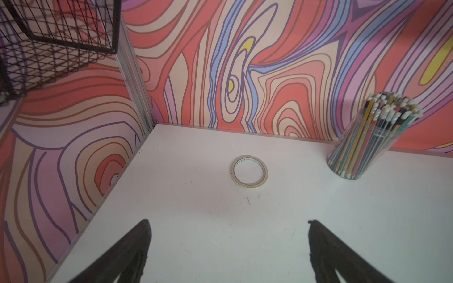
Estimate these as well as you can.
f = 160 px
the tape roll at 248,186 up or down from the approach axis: Down
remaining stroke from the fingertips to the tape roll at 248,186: 21.3 cm
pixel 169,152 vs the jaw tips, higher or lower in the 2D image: Higher
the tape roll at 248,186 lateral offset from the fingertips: Right 4.8 cm
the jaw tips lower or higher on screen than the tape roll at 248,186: Lower
